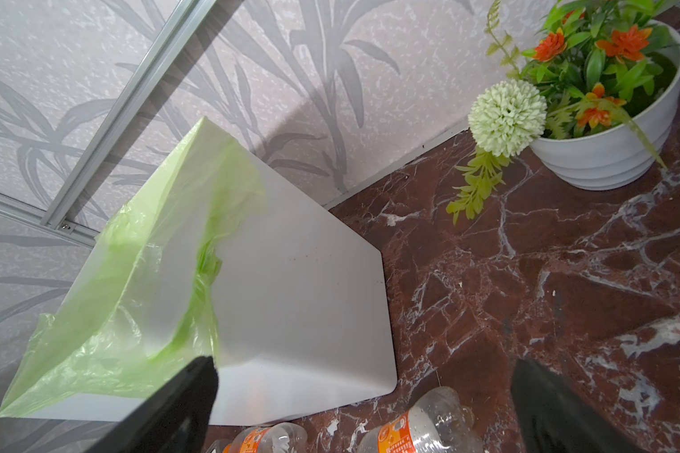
Question: Along the approach axis only, how far from the fingertips to the potted plant? In mm, please. Reply in plain English.
Answer: 175 mm along the approach axis.

Question: Along the approach axis only, how far from the fingertips to the white flower pot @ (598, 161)? In mm, please. Reply in plain English.
Answer: 192 mm along the approach axis.

Question: What would it take, sideways and vertically, for the arm to point at the potted plant? In mm, please. Reply in plain English.
Answer: Adjust 178 mm to the right and 44 mm up.

Question: What's the left-right separation from the fingertips to the white flower pot? In mm, please. Reply in plain English.
Answer: 218 mm to the right.

